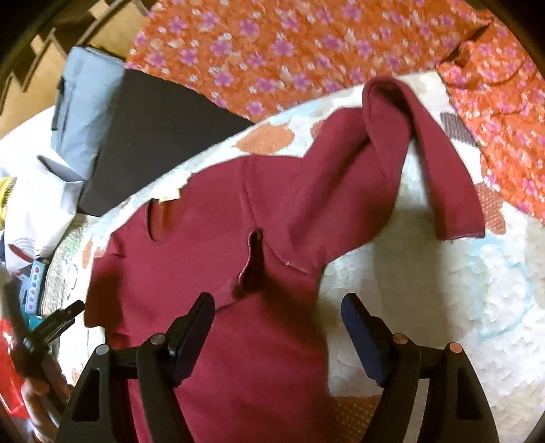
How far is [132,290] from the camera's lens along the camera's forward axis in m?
0.249

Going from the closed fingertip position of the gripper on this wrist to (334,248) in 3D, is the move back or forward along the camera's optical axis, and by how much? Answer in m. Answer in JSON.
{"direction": "forward", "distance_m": 0.032}

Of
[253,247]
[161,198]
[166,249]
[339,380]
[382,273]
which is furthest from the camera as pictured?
[161,198]

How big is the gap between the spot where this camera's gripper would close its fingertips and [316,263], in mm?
48

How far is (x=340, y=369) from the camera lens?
0.423ft

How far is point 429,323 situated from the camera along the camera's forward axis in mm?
117

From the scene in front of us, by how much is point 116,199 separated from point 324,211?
0.582 m

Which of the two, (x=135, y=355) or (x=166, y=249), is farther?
(x=166, y=249)

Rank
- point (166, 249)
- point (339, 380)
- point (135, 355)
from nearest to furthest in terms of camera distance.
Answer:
point (135, 355), point (339, 380), point (166, 249)

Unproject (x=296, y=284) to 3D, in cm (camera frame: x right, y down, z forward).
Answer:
(1.7, 3.2, 15.8)

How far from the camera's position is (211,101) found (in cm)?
30.1

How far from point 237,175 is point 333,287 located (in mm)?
167

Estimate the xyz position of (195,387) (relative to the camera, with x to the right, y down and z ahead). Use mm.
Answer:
(-73, 135, 150)

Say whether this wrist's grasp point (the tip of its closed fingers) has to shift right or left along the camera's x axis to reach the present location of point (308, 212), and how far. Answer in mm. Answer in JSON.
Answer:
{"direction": "right", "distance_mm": 27}

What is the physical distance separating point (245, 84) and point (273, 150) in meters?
0.157

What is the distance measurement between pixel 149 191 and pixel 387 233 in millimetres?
433

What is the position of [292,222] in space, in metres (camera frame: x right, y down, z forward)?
(0.015, -0.016, 0.174)

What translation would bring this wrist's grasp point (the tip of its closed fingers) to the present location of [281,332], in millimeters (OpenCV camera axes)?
(4, 32, 19)

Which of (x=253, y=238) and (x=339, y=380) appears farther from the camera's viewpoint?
(x=253, y=238)

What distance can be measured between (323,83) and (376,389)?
41.7 centimetres

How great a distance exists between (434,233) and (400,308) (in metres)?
0.072

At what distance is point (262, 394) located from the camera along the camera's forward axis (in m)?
0.131

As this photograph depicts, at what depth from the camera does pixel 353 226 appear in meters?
0.162

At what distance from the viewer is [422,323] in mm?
119

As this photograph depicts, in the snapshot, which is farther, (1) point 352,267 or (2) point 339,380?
(1) point 352,267

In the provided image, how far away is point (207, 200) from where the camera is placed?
0.812ft

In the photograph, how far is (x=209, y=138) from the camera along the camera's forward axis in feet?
1.189
